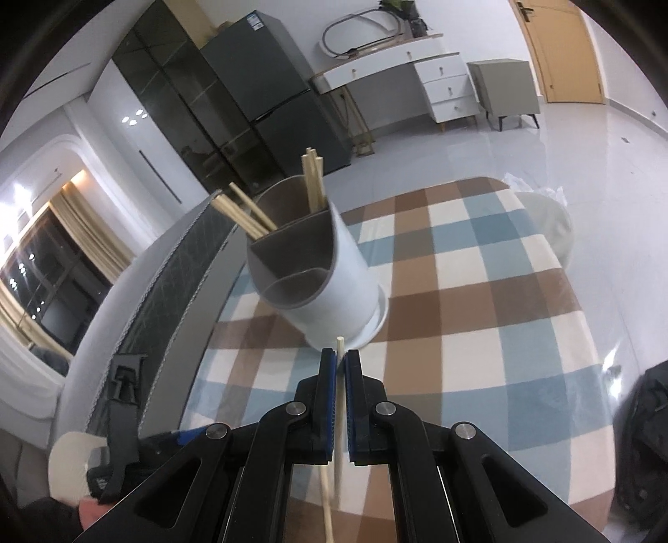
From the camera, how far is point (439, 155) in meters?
1.277

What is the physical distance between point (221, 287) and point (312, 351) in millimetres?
818

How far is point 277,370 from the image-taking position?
1.090ft

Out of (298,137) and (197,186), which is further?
(197,186)

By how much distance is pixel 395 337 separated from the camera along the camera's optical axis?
28.6 cm

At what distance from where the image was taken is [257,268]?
0.273m

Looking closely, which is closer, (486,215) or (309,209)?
(309,209)

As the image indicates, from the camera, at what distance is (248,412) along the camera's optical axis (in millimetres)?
307

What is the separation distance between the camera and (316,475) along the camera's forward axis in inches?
8.45

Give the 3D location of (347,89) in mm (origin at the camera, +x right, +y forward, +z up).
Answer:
(52, 1603, 1608)

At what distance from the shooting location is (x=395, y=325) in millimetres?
297

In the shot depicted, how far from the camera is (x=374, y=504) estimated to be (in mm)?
173

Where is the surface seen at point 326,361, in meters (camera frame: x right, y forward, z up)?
(-0.006, 0.110, -0.031)

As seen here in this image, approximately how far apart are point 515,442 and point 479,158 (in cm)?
136.9

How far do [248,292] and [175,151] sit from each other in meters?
2.190

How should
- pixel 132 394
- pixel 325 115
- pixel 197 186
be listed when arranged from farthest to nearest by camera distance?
pixel 197 186 → pixel 325 115 → pixel 132 394

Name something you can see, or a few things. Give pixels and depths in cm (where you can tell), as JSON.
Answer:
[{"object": "grey cabinet", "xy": [507, 90]}, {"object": "white desk", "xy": [418, 79], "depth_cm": 126.3}, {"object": "single chopstick", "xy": [339, 401]}, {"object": "dark fridge", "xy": [267, 100], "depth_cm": 133.9}]

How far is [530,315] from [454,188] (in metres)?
0.290
